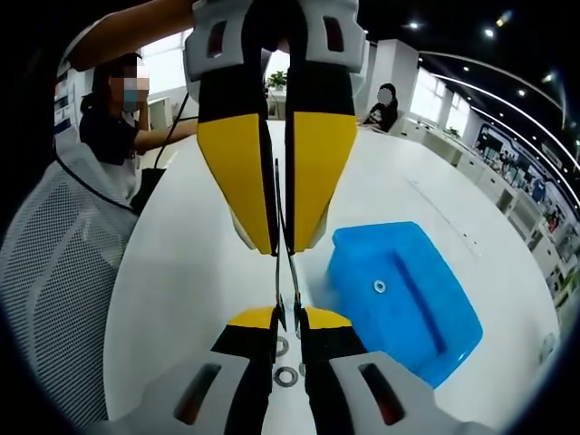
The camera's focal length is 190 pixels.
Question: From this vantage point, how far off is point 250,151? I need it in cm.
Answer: 5.3 centimetres.

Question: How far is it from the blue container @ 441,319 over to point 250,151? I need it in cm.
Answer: 23.8 centimetres.

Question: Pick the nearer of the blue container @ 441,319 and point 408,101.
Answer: The blue container @ 441,319.

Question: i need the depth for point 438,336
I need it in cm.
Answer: 13.7 centimetres.

